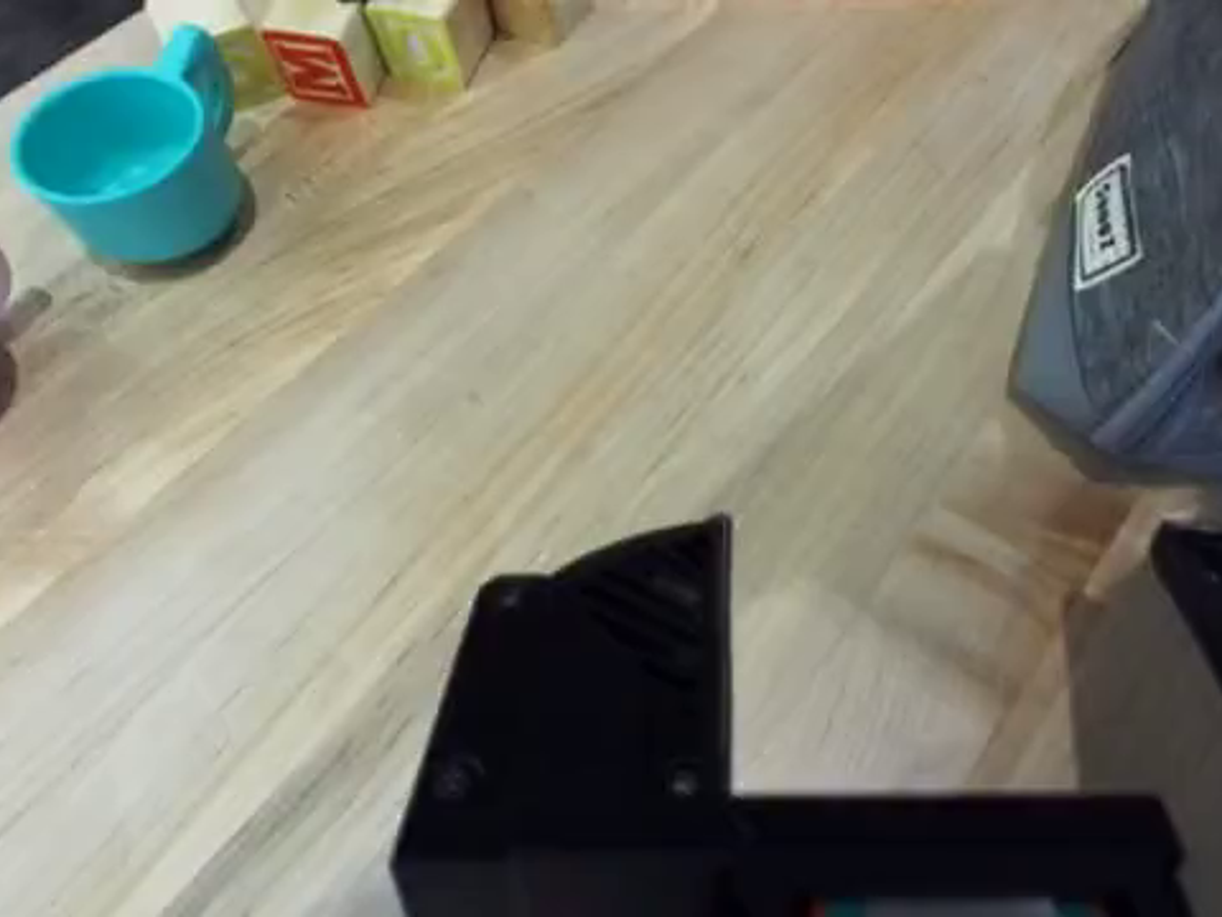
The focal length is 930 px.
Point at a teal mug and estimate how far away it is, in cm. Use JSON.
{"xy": [118, 154], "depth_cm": 30.3}
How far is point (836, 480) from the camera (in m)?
0.273
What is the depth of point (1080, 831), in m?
0.103
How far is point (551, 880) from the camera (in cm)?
10.9
